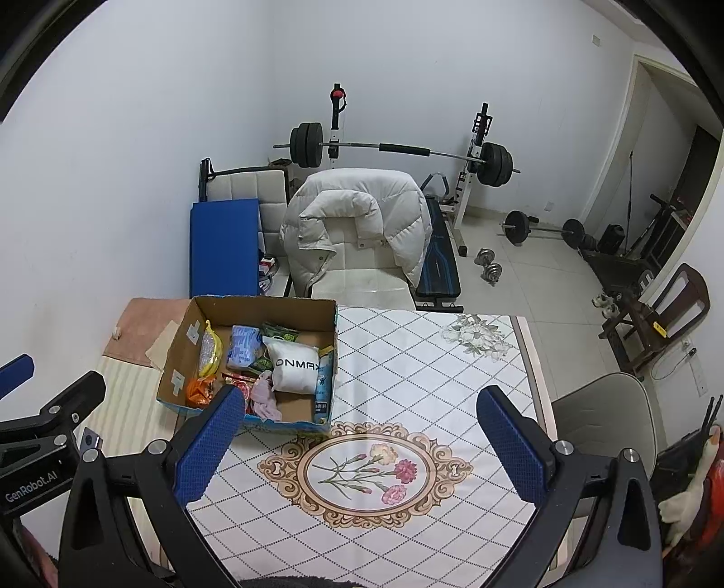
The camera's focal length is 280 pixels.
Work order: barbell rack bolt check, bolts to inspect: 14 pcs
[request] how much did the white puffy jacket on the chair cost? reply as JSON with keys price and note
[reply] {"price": null, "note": "can't tell the price from the photo"}
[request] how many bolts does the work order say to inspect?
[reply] The work order says 14 pcs.
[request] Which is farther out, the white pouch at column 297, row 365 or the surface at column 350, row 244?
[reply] the surface at column 350, row 244
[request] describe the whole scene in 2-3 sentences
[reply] A table covered in a white diamond-pattern cloth with a floral design fills the foreground, with an open box of packets and bags at its left and black gripper fingers with blue pads on both sides. Behind it is a chair with a white puffy jacket over it, and a barbell on a rack near the wall. More weights lie on the tiled floor to the right, near a doorway and a dark wooden chair.
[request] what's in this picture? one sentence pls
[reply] A robot gripper's view of a table with a floral cloth and an open cardboard box of packaged items, with a chair and a barbell on a rack behind it.
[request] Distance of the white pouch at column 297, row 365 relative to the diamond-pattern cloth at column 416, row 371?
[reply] 26.0 centimeters
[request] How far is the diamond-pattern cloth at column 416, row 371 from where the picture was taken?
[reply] 59.5 centimeters
